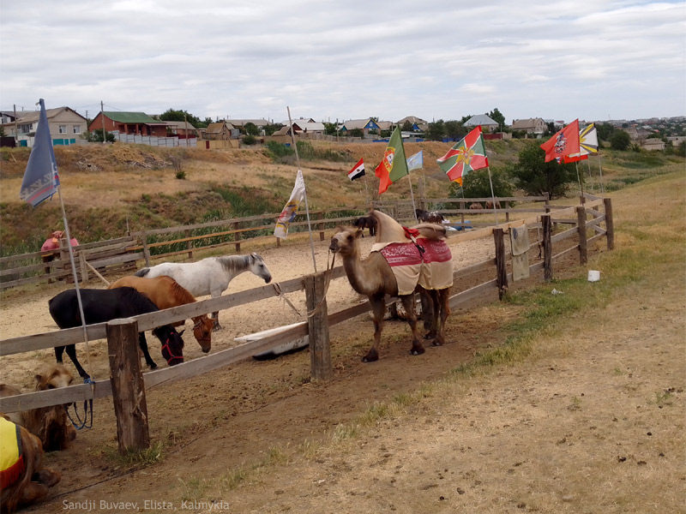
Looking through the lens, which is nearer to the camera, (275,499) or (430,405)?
(275,499)

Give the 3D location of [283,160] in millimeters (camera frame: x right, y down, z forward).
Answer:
(-6094, -9865, 65750)

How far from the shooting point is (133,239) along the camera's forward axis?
690 inches

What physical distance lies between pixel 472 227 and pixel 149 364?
47.3ft

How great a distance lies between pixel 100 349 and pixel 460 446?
280 inches

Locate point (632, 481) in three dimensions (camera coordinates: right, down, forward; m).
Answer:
(1.75, 1.36, 3.88)

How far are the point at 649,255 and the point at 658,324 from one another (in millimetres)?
5808

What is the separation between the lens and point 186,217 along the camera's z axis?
37625 millimetres

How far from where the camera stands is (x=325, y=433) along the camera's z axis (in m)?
5.35

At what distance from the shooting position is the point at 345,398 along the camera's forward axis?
633 centimetres

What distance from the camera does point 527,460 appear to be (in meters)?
4.34

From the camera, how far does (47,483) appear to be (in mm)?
4645

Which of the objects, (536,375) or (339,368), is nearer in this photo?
(536,375)

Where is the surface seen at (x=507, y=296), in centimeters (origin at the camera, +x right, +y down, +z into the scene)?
(265, 64, 1039)

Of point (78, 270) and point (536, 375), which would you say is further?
point (78, 270)

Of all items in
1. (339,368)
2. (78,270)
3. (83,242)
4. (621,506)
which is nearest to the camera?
(621,506)

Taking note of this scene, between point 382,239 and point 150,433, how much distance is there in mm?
3487

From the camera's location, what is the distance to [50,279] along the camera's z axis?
16.0 metres

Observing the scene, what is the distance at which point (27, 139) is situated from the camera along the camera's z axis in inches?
2499

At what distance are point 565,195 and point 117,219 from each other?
24139mm

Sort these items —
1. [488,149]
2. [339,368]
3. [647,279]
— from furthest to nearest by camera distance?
[488,149]
[647,279]
[339,368]

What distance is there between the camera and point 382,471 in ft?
14.4

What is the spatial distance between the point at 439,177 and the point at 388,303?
5518cm
